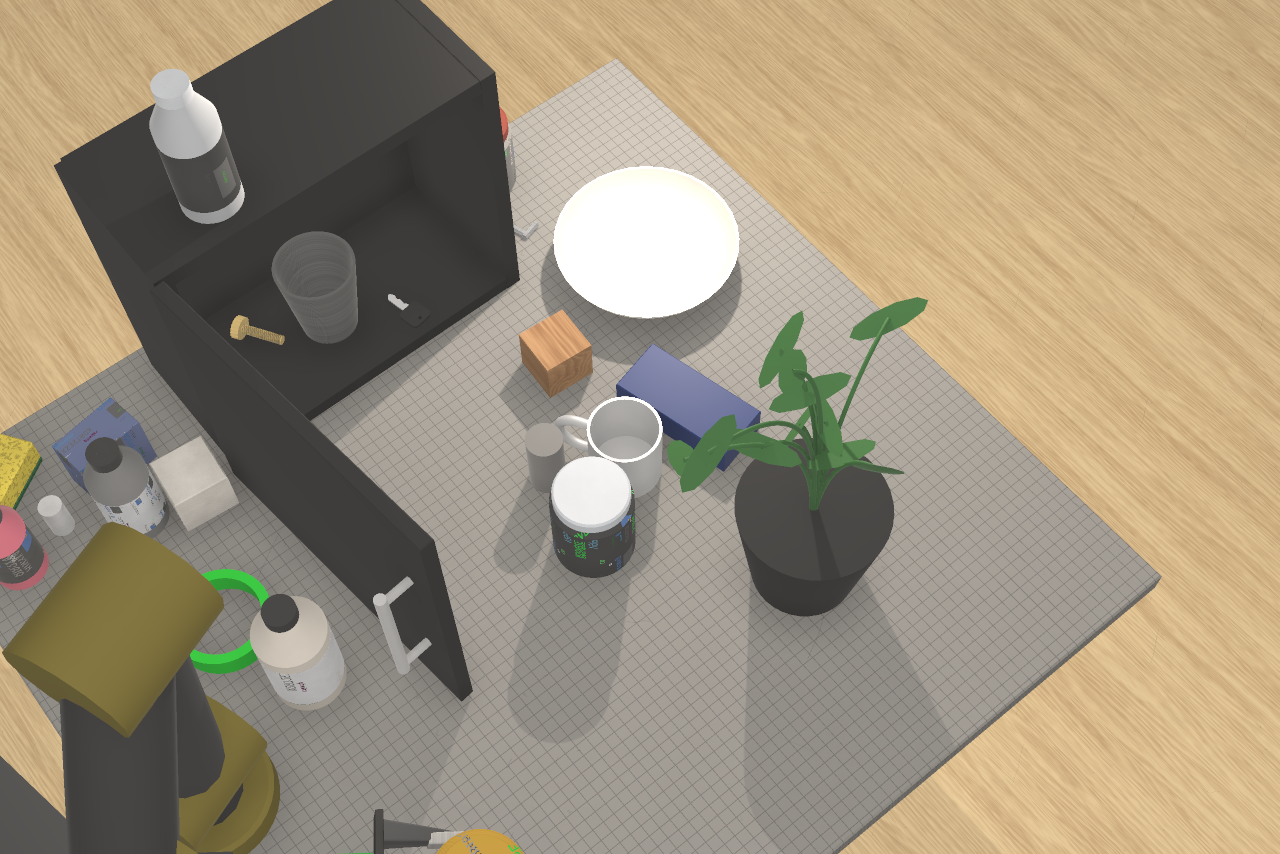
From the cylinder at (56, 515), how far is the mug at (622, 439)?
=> approx. 0.54 meters
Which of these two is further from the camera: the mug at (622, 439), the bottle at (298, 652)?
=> the mug
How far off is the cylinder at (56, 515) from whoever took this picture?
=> approx. 1.57 meters
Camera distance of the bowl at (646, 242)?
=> approx. 1.76 meters
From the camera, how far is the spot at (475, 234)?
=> approx. 1.72 meters
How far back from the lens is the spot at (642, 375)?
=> approx. 1.64 meters
